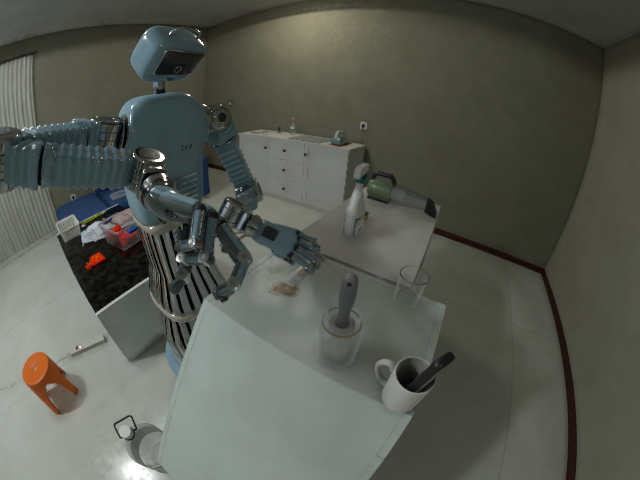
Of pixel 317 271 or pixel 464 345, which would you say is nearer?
pixel 317 271

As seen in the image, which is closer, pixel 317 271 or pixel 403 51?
pixel 317 271

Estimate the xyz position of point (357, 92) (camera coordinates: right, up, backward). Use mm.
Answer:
(419, 1648, -2513)

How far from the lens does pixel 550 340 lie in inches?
54.06

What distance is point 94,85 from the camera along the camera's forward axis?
78.55 inches

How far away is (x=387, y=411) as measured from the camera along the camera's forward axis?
1.338 ft

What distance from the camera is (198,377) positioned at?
565 millimetres

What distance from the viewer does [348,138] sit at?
111.25 inches

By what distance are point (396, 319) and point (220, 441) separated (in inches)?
22.79

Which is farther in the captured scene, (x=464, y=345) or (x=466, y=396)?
(x=464, y=345)

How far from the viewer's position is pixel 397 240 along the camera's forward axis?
955 millimetres

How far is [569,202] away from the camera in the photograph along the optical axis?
1.73 metres

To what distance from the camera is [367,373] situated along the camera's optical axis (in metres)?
0.48

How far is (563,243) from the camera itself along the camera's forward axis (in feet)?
5.93

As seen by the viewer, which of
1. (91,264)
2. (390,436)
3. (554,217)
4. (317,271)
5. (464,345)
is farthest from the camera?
(554,217)

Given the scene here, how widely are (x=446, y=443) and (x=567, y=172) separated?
261.7 centimetres

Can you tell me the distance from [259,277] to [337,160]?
6.802 ft

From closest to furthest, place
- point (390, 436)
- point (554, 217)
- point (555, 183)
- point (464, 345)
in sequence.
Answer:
point (390, 436) < point (464, 345) < point (555, 183) < point (554, 217)

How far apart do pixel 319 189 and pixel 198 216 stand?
2576mm

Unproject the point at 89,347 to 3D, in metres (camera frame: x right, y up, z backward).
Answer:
(-1.490, -0.695, -1.070)

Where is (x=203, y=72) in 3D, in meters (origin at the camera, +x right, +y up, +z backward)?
(-2.003, 2.880, -3.424)

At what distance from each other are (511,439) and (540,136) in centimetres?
252.6

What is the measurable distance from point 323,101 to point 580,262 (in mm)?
3215
